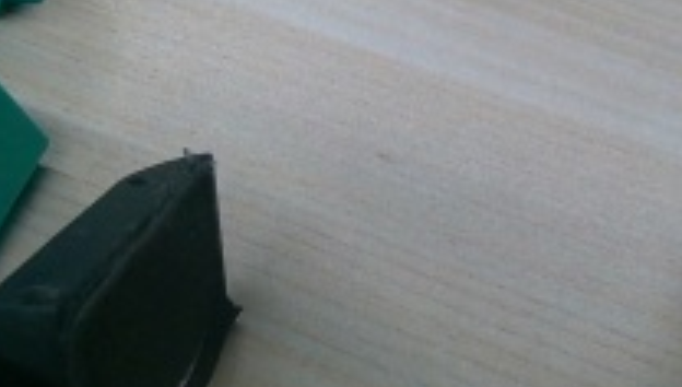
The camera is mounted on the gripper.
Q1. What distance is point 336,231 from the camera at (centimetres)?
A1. Around 11.0 cm.

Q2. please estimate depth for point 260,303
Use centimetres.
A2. Around 10.6 cm.

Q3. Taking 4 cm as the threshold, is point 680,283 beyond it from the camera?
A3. Yes.

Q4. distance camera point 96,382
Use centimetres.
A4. Around 6.5 cm.

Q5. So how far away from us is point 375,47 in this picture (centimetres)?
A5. Around 12.4 cm.

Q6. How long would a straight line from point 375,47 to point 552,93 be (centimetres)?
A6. Around 3.2 cm.

